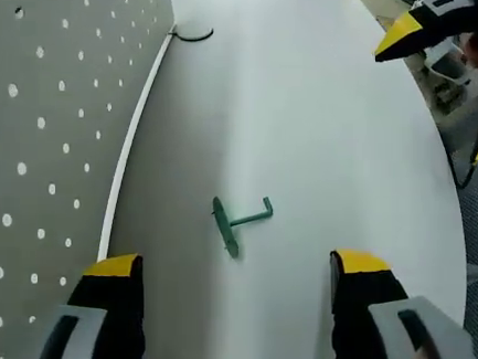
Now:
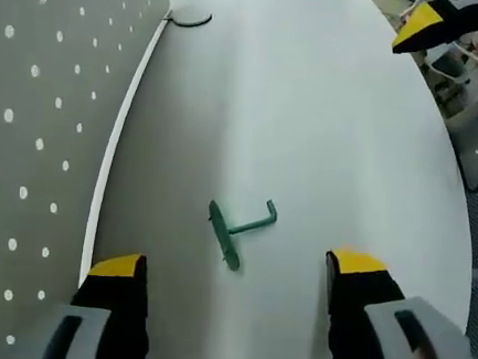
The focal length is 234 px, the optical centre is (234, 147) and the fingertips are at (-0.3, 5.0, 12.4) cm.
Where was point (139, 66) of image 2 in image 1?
[148, 80]
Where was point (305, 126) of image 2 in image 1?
[300, 130]
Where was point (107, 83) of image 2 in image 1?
[120, 96]
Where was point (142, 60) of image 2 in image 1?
[150, 74]
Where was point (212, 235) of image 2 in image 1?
[214, 228]
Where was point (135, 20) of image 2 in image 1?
[143, 37]
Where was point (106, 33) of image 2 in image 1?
[118, 50]
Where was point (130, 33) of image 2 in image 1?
[140, 49]
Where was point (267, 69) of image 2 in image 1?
[265, 78]
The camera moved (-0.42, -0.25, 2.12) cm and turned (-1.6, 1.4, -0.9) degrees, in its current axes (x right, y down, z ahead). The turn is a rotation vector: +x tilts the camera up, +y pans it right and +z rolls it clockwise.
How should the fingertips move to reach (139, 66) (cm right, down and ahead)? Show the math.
Same point in image 1: (148, 80)
Lens distortion: too large to triangulate
Depth ≈ 20.5 cm
Right of the camera ≈ -9.2 cm
Down from the camera ≈ -7.8 cm
From the fingertips = (right, down, depth) − fingertips = (-9.2, -7.8, 20.5) − (-0.3, 5.0, 12.4) = (-8.9, -12.8, 8.1) cm
Between the fingers? no
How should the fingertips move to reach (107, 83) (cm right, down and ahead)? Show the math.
Same point in image 1: (120, 96)
Lens distortion: too large to triangulate
Depth ≈ 15.1 cm
Right of the camera ≈ -9.4 cm
Down from the camera ≈ -4.7 cm
From the fingertips = (right, down, depth) − fingertips = (-9.4, -4.7, 15.1) − (-0.3, 5.0, 12.4) = (-9.1, -9.7, 2.7) cm
Between the fingers? no
